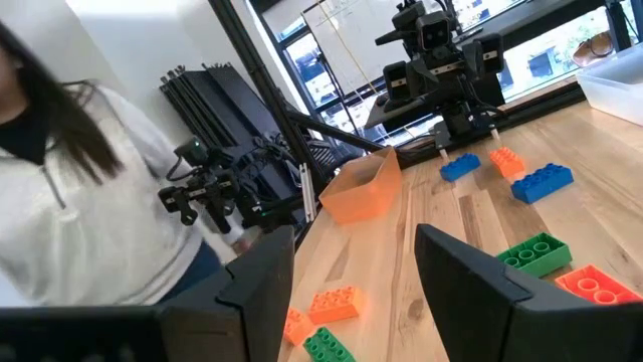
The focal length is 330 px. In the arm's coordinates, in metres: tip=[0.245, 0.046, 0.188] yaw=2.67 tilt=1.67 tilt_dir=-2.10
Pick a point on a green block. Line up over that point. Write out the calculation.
Green block: at (541, 255)
Where the gripper would land: below the image
Offset right in the image ≈ 0.131 m
Offset up in the image ≈ 0.181 m
Image right, in the arm's axes = (cos(yaw), sin(yaw)) = (cos(2.67), sin(2.67)) = (-0.891, 0.454)
Image up, in the arm's axes = (-sin(yaw), cos(yaw)) = (-0.454, -0.891)
Move = offset right × image right + offset up × image up = 0.131 × (-0.891, 0.454) + 0.181 × (-0.454, -0.891) = (-0.199, -0.102) m
Goal = tip + move = (0.245, 0.046) + (-0.199, -0.102) = (0.046, -0.056) m
Length of the move = √((-0.199)² + (-0.102)²) = 0.224 m
Already lined up (within 0.02 m)? 0.224 ≥ 0.02, so no
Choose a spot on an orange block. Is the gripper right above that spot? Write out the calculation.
Orange block: at (338, 305)
Where the gripper would land: below the image
Offset right in the image ≈ -0.083 m
Offset up in the image ≈ 0.243 m
Image right, in the arm's axes = (cos(yaw), sin(yaw)) = (cos(2.67), sin(2.67)) = (-0.891, 0.454)
Image up, in the arm's axes = (-sin(yaw), cos(yaw)) = (-0.454, -0.891)
Move = offset right × image right + offset up × image up = -0.083 × (-0.891, 0.454) + 0.243 × (-0.454, -0.891) = (-0.036, -0.254) m
Goal = tip + move = (0.245, 0.046) + (-0.036, -0.254) = (0.209, -0.208) m
Length of the move = √((-0.036)² + (-0.254)²) = 0.257 m
Lined up (within 0.02 m)? 0.257 ≥ 0.02, so no
